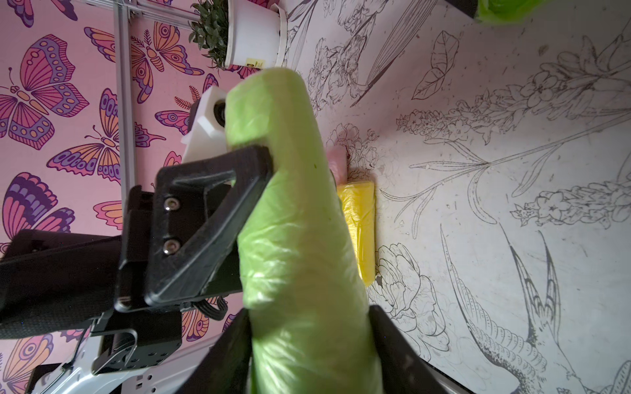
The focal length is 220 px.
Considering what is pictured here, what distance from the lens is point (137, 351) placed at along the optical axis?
194 millimetres

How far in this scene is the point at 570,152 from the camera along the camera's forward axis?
16.0 cm

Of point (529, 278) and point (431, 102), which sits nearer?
point (529, 278)

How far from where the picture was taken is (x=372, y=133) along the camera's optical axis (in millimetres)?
327

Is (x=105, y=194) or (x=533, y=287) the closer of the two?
(x=533, y=287)

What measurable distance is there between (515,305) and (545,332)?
22mm

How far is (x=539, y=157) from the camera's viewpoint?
0.569ft

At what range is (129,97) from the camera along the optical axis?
0.59m

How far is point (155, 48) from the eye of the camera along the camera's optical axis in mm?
641

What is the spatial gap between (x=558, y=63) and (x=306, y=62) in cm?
42.3

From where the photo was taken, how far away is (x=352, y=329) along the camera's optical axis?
80 mm

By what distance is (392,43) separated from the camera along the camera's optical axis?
0.29 m

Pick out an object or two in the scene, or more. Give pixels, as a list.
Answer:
- pink roll (337, 164)

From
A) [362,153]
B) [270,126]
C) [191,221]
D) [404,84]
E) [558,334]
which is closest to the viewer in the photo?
[270,126]

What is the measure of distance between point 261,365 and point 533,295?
0.737 ft

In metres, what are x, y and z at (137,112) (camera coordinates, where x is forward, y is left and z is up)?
(0.613, 0.476, 0.207)

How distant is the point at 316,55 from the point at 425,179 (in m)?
0.34

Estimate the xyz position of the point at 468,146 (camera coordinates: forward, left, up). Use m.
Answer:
(0.217, -0.156, 0.042)
